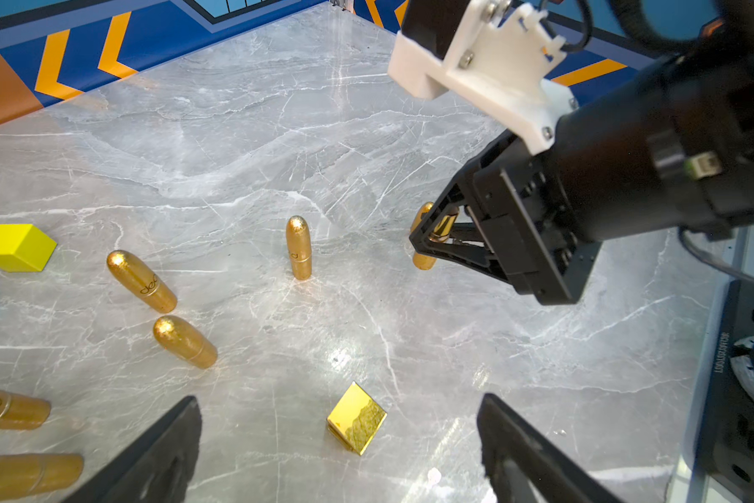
hand lateral shift for the gold bullet-shaped lipstick at 132,272 (inches; count right as positive) ... -5.6
offset from gripper axis to the small gold square at 357,416 (inches; positive means right and up) ... [+0.3, -1.9]
the small gold square at 357,416 offset from the gripper tips along pointing direction (inches) ... 1.2
